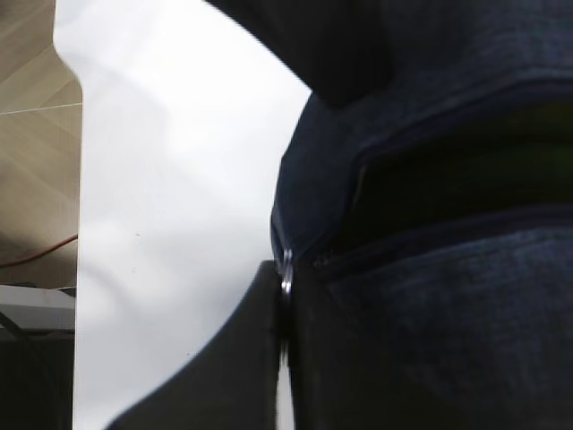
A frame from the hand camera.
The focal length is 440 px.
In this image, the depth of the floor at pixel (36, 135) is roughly 1227 mm.
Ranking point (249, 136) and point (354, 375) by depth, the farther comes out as point (249, 136).
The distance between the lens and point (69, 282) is 1052 mm.
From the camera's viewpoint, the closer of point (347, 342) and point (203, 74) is point (347, 342).
